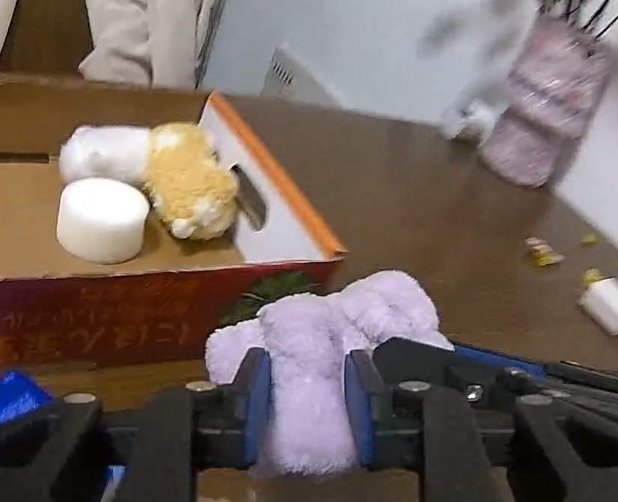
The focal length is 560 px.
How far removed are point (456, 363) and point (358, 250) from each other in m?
0.32

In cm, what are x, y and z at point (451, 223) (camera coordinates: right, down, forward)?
(14.8, -2.8, 56.9)

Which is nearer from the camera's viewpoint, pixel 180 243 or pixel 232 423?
pixel 232 423

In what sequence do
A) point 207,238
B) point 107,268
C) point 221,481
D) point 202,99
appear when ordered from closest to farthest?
point 221,481, point 107,268, point 207,238, point 202,99

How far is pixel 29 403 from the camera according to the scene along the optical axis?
21.8 cm

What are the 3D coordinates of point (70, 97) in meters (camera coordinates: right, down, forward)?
(-0.184, -0.117, 0.393)

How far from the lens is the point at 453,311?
1.431ft

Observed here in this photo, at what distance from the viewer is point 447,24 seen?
98.6 cm

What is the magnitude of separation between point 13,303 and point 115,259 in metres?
0.12

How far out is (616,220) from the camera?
710mm

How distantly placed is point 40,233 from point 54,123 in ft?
0.34

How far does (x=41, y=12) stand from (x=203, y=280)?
918 millimetres

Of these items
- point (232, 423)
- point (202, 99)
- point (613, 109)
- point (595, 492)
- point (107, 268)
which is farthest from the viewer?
point (613, 109)

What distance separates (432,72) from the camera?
1.02 meters

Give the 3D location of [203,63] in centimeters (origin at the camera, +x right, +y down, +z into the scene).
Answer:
(-40.6, -71.6, 204.4)

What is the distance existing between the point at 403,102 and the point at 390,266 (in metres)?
0.73

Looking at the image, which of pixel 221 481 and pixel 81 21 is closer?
pixel 221 481

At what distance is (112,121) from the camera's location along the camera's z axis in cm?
41.8

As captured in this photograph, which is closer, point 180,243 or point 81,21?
point 180,243

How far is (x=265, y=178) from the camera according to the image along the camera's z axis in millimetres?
384

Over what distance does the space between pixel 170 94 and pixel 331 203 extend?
17.7 cm

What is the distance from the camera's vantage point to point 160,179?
0.38 meters

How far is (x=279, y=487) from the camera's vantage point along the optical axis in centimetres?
25.9
